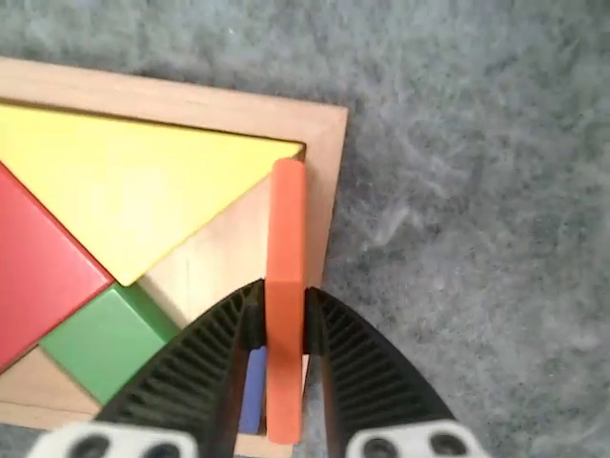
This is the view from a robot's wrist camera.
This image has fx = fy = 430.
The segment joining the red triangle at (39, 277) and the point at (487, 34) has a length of 6 inches.
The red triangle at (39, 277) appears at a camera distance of 5 inches.
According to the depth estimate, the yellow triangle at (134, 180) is 5 inches from the camera.
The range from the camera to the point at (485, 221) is 5 inches.
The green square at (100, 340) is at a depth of 6 inches.
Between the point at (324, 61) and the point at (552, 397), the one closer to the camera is the point at (324, 61).
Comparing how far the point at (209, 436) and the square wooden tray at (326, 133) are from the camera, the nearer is the point at (209, 436).
